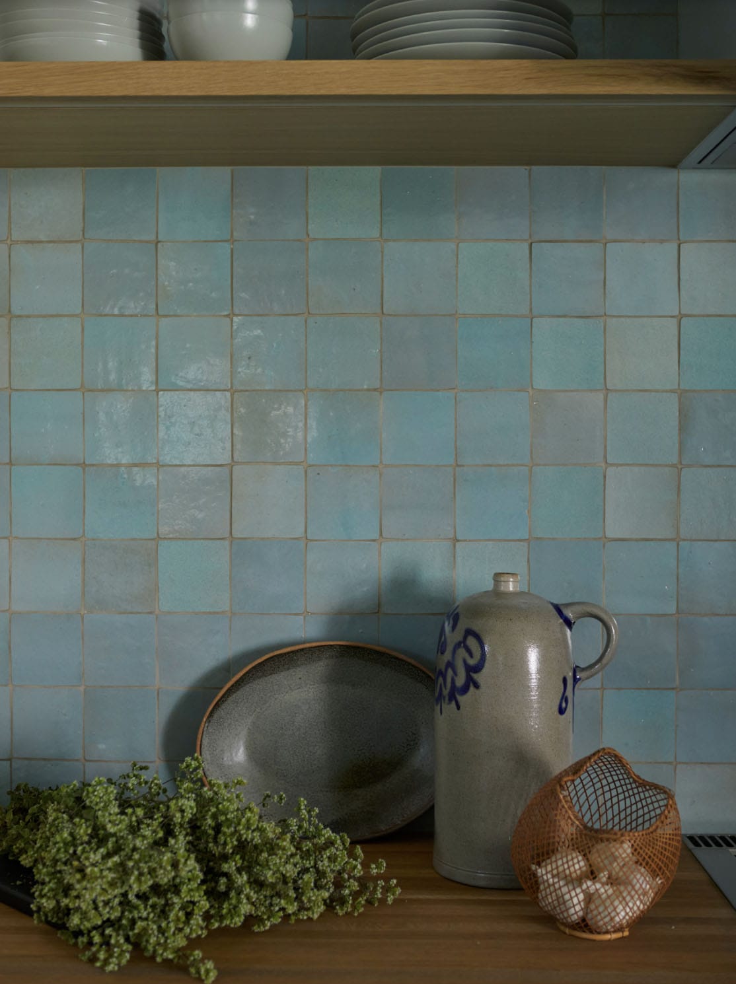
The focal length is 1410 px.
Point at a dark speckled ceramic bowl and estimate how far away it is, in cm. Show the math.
Position in the image: (329, 735)
Endpoints: (207, 713), (433, 753)
Apparent size = √((433 - 207)² + (753 - 713)²) = 230 px
Physical size ≈ 30.6 cm
Depth = focal length · physical size / apparent size = 1410 · 30.6 / 230 = 187.6 cm
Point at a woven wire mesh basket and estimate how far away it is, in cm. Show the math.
Position in the image: (598, 846)
Endpoints: (575, 935), (620, 756)
Apparent size = √((620 - 575)² + (935 - 756)²) = 185 px
Physical size ≈ 20.6 cm
Depth = focal length · physical size / apparent size = 1410 · 20.6 / 185 = 157.0 cm
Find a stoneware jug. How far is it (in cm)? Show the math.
Position in the image: (502, 718)
Endpoints: (466, 883), (516, 574)
Apparent size = √((516 - 466)² + (883 - 574)²) = 313 px
Physical size ≈ 37.6 cm
Depth = focal length · physical size / apparent size = 1410 · 37.6 / 313 = 169.4 cm
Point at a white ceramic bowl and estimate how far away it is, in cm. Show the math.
Position in the image: (228, 37)
Endpoints: (168, 35), (291, 39)
Apparent size = √((291 - 168)² + (39 - 35)²) = 123 px
Physical size ≈ 14.5 cm
Depth = focal length · physical size / apparent size = 1410 · 14.5 / 123 = 166.2 cm
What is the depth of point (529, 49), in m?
1.669
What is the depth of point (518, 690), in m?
1.668
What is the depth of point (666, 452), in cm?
191.3
